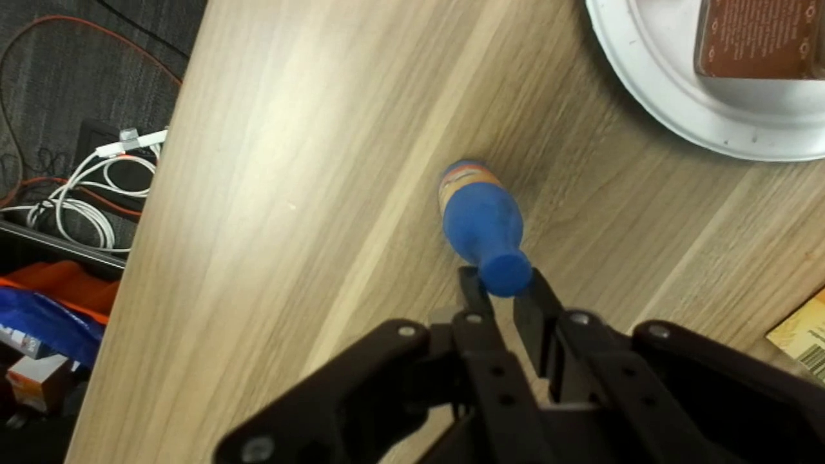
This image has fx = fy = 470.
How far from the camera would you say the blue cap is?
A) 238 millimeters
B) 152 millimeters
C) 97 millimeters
B)
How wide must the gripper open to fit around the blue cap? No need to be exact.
16 millimeters.
